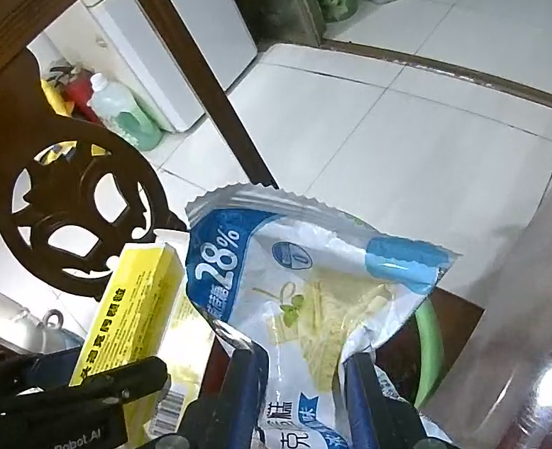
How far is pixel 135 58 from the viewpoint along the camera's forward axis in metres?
1.29

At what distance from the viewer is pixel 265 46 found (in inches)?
67.47

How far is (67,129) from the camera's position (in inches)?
14.49

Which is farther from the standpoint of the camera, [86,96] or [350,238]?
[86,96]

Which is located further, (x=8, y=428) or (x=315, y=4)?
(x=315, y=4)

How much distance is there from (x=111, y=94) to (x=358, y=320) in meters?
1.54

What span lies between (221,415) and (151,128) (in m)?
1.59

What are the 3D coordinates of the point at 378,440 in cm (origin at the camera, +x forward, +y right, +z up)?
(8.0, 2.1, -4.4)

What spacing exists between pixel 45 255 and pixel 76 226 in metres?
0.04

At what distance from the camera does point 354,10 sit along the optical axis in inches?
64.69

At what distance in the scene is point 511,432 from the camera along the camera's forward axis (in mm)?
146

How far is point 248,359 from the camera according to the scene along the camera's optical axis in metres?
0.11

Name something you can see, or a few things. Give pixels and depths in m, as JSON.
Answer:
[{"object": "snack bag", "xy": [324, 298], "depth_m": 0.121}]

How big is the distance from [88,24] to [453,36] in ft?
4.06

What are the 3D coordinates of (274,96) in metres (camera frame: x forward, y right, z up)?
(1.507, -0.009, 0.453)

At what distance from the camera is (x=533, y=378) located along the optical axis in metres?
0.15

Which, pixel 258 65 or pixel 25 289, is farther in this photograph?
pixel 258 65

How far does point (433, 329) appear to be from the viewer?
0.829 feet
